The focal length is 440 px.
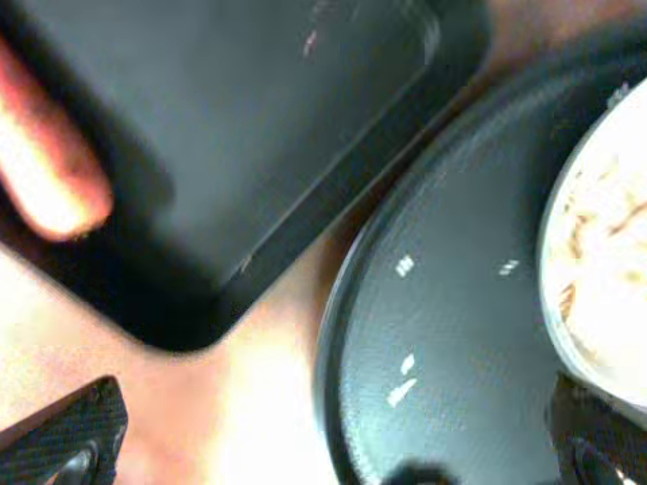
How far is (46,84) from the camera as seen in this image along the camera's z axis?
0.19 metres

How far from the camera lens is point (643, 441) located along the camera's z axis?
6.5 cm

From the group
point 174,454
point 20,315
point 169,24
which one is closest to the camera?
point 169,24

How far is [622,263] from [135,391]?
248 millimetres

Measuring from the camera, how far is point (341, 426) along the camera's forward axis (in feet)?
0.78

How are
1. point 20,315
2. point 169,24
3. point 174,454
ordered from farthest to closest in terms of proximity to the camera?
point 174,454 → point 20,315 → point 169,24

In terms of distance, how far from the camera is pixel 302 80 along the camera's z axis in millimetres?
191

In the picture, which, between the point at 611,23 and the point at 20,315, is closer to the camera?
the point at 611,23

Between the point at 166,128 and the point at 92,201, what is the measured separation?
44mm

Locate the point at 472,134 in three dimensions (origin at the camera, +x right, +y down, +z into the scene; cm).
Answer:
(6.4, -4.7, 18.6)

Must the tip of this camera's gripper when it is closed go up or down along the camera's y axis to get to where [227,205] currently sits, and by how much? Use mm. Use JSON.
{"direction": "up", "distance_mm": 51}

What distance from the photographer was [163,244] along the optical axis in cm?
21.0

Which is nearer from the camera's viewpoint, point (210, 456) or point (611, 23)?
point (611, 23)

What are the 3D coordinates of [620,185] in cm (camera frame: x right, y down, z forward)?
(13.3, -2.6, 18.9)

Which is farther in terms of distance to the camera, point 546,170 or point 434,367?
point 434,367

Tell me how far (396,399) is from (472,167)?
128mm

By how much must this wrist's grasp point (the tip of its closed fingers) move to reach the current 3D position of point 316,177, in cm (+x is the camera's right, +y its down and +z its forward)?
(-0.6, -6.4, 10.9)

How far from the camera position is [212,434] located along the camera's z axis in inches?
9.49

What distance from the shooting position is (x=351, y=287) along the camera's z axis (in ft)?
0.70

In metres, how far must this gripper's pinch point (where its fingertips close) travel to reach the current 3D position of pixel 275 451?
0.17

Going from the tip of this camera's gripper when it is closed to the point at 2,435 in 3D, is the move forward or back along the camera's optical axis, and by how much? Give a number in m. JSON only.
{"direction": "back", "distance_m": 0.026}

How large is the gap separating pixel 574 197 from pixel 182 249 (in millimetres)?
181

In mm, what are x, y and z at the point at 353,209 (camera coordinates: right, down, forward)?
(14, -16, 207)

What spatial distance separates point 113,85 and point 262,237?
9.1cm

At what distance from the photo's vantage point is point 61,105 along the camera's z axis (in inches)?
7.49

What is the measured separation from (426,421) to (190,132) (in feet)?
0.63

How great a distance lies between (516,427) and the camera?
0.24 metres
